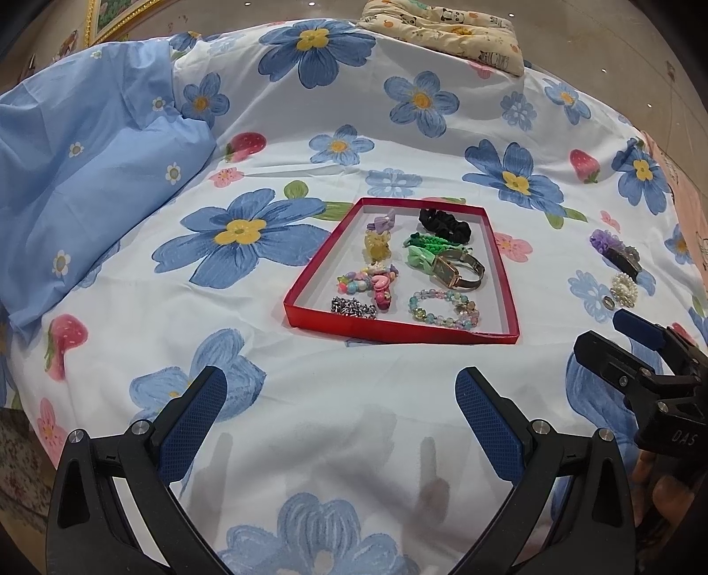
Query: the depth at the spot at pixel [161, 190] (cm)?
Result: around 44.8 cm
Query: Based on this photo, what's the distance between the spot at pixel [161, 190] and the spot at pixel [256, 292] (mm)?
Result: around 389 mm
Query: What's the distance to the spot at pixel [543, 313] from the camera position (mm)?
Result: around 236 mm
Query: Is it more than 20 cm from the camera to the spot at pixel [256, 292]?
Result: yes
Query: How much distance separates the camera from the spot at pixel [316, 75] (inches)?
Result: around 18.6 in
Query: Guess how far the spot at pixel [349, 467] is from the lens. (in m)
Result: around 0.120 m
